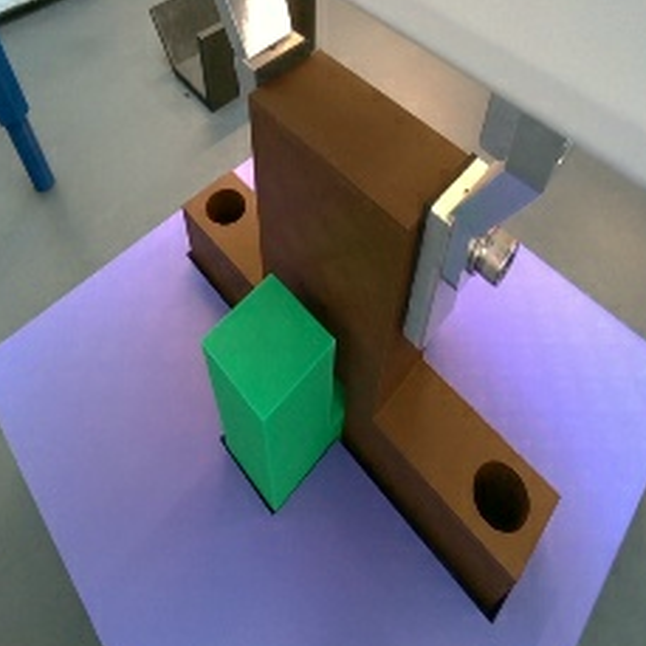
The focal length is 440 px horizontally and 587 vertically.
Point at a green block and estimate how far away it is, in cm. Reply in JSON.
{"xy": [272, 385], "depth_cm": 13.1}
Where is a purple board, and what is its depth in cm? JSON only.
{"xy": [108, 447], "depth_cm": 17.8}
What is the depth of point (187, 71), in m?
0.393
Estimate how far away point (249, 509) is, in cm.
16.8
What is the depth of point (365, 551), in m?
0.162
